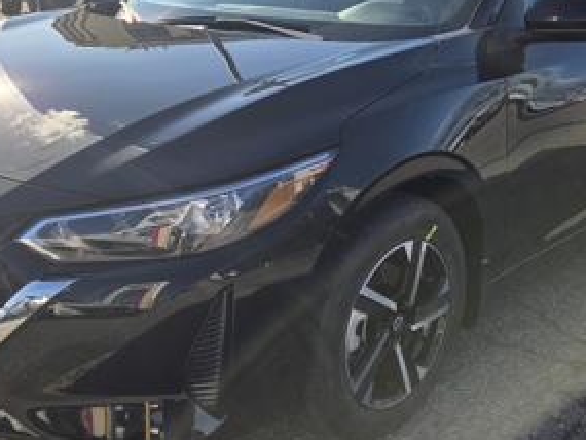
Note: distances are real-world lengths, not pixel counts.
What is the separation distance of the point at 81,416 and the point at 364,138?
1005 millimetres

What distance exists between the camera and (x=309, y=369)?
2.40 m

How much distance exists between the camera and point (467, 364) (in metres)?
3.28

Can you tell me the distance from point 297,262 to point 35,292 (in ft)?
2.05

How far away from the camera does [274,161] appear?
2258 mm

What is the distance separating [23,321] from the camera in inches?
83.6

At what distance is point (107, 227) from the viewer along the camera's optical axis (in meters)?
2.12

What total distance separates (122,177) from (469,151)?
3.67 feet

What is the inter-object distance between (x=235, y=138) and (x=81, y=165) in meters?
0.38

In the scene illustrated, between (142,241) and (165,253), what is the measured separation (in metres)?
0.06

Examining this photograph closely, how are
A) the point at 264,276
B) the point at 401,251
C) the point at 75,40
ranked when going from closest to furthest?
the point at 264,276 → the point at 401,251 → the point at 75,40

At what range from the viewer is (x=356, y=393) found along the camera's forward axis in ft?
8.52

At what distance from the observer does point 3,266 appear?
213 cm

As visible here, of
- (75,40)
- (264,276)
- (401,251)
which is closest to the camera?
(264,276)

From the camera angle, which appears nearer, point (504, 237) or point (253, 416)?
point (253, 416)

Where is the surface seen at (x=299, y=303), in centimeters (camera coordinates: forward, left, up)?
(231, -2, -21)

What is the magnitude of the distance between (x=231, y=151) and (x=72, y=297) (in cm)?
51

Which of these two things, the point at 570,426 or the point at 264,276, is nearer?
the point at 264,276

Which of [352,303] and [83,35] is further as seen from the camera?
[83,35]

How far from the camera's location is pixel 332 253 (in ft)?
7.85

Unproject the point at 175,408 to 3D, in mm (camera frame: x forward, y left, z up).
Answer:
(2203, 279, -449)

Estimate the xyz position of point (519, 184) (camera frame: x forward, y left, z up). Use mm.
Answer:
(3015, -761, 121)

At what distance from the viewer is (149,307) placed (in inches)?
83.4
